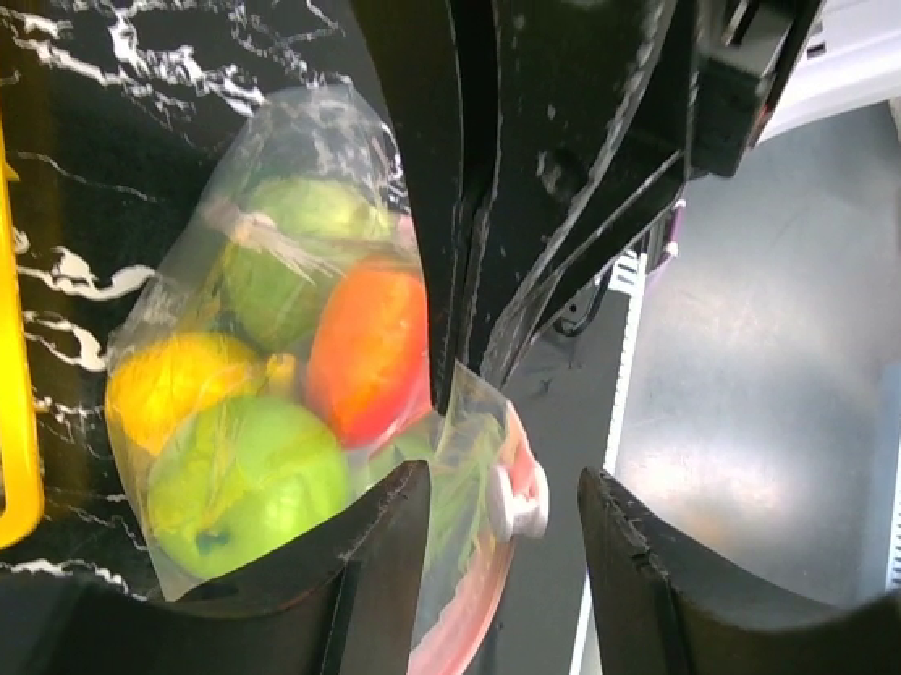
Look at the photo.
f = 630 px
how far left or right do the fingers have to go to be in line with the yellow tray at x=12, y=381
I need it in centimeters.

About 22.6 centimeters to the left.

